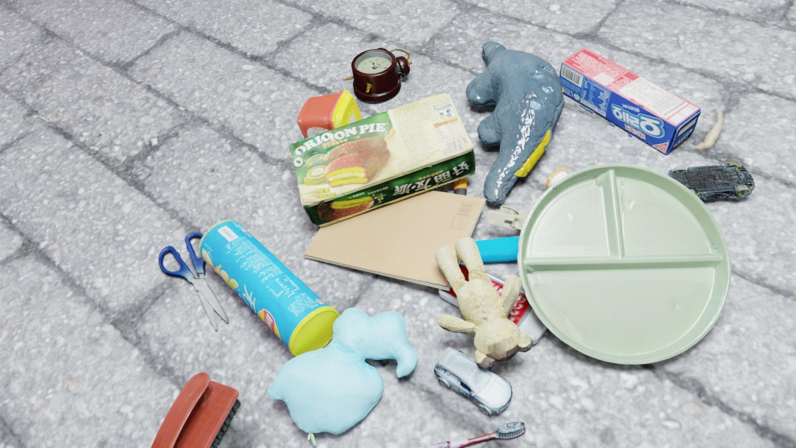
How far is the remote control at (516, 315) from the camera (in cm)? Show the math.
Edge pixels: (438, 289), (540, 339)
True span across the line of sight ≈ 13.6 cm
Apparent span = sqrt((540 - 438)^2 + (339 - 289)^2) = 114 px
Focal length ≈ 570 px
Distance from the camera = focal length * true span / apparent span = 570 * 13.6 / 114 = 68.0 cm
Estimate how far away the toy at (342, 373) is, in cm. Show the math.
Edge pixels: (294, 422), (403, 316)
True span across the line of sight ≈ 17.0 cm
Apparent span = sqrt((403 - 294)^2 + (422 - 316)^2) = 152 px
Distance from the camera = focal length * true span / apparent span = 570 * 17.0 / 152 = 63.8 cm
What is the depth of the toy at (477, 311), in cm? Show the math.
Edge pixels: (477, 245), (477, 363)
True span across the line of sight ≈ 13.4 cm
Apparent span = 363 - 245 = 118 px
Distance from the camera = focal length * true span / apparent span = 570 * 13.4 / 118 = 64.7 cm
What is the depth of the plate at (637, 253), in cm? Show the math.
Edge pixels: (519, 265), (730, 265)
True span across the line of sight ≈ 24.0 cm
Apparent span = 730 - 519 = 211 px
Distance from the camera = focal length * true span / apparent span = 570 * 24.0 / 211 = 64.8 cm
